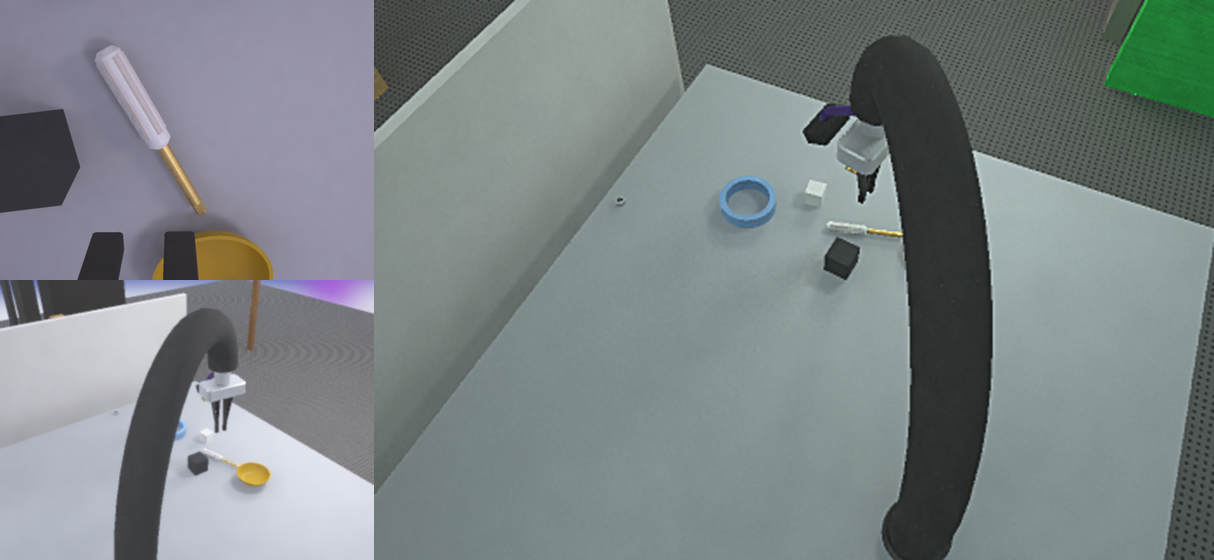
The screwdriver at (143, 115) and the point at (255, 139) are 78 mm apart.
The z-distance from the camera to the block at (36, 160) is 159 mm.
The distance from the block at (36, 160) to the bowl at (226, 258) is 166 mm.
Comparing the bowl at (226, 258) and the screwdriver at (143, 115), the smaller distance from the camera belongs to the screwdriver.
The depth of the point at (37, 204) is 171 mm.
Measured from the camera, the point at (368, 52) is 189 mm away.
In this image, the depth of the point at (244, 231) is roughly 244 mm.
